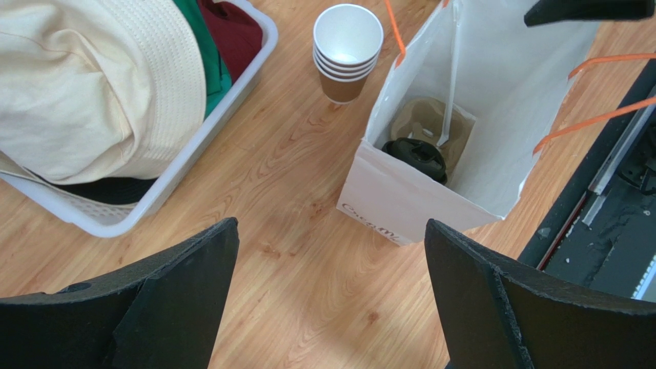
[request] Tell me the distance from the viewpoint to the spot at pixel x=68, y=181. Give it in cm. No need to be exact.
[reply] Roughly 37 centimeters from the viewpoint.
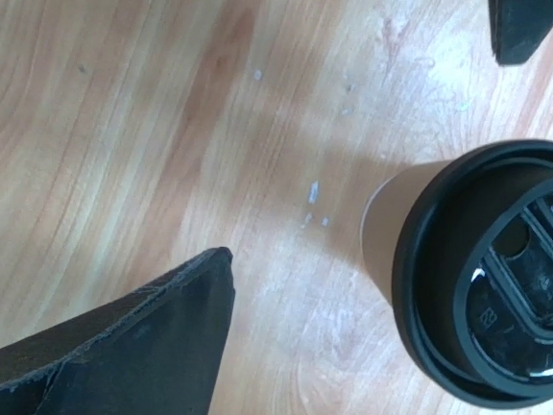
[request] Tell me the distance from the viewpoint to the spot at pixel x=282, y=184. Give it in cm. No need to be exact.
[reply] Roughly 27 centimeters from the viewpoint.
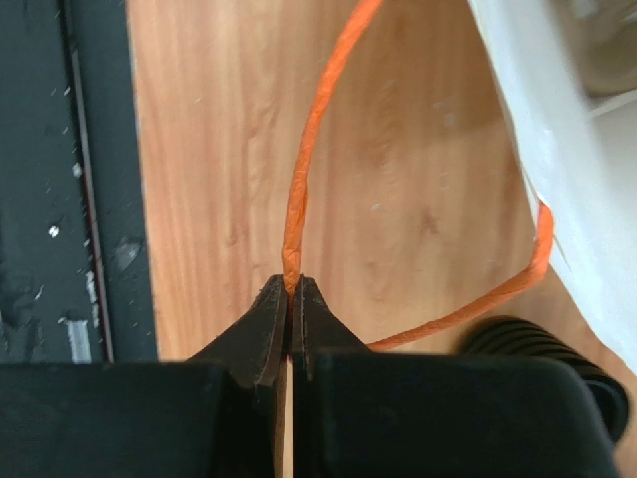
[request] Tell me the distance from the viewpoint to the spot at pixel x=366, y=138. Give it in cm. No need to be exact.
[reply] Roughly 30 centimeters from the viewpoint.
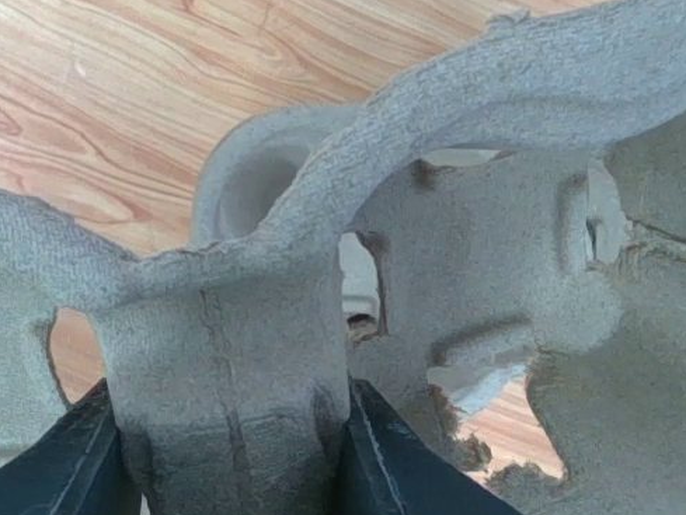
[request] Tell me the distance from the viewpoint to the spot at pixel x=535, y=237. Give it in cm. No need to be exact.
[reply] Roughly 16 centimeters from the viewpoint.
